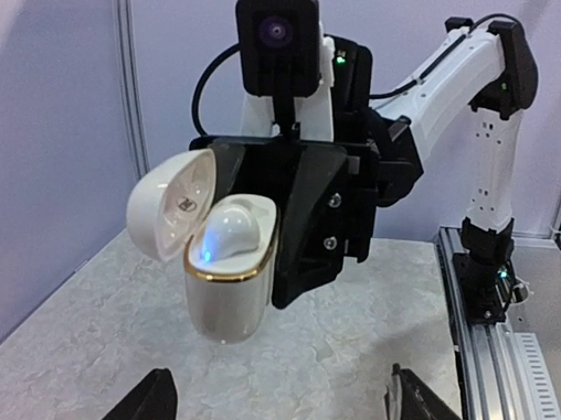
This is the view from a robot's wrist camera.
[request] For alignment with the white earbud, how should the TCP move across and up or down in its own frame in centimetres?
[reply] 1.2 centimeters to the left, then 4.0 centimeters up
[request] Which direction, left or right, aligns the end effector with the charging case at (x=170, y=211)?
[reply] left
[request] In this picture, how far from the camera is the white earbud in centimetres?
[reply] approx. 9.2 centimeters
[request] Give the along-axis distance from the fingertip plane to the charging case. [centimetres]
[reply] approx. 2.1 centimeters
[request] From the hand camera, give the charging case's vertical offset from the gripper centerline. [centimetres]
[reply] 4.5 centimeters up
